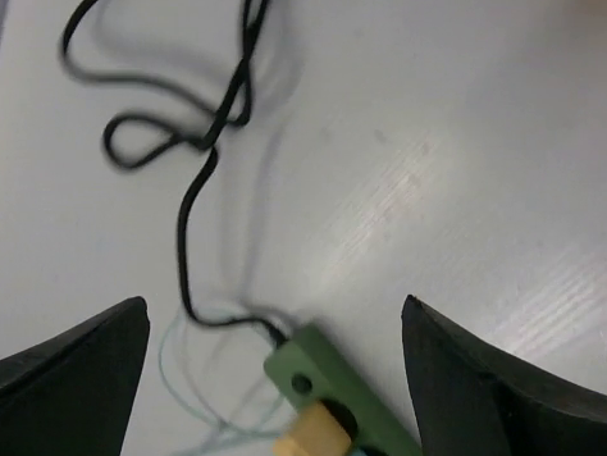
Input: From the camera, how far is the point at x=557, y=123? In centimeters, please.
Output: 27 centimeters
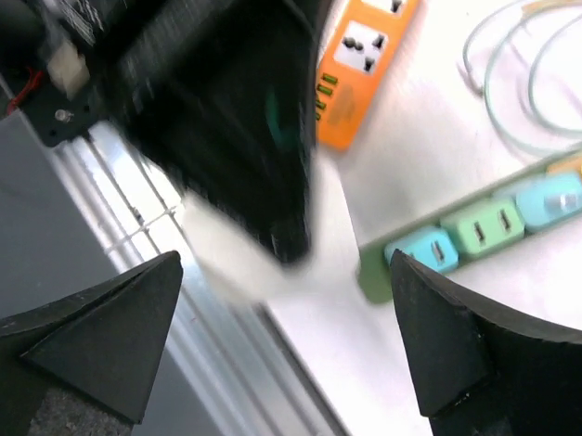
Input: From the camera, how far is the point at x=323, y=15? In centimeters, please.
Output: 10 centimeters
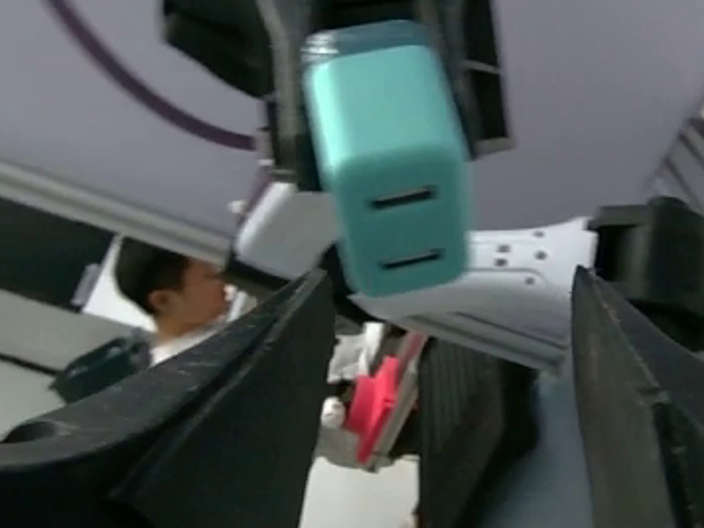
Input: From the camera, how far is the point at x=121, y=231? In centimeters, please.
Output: 84 centimeters
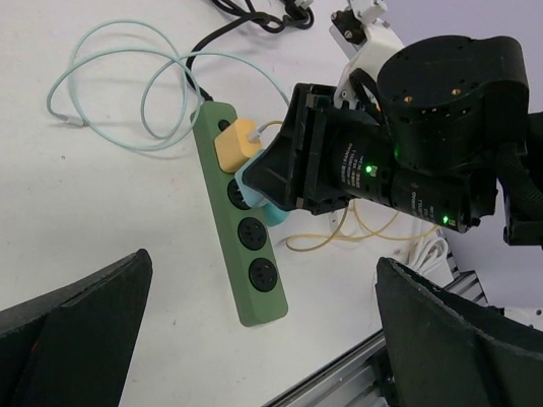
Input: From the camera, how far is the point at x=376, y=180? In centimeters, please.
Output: 27 centimeters
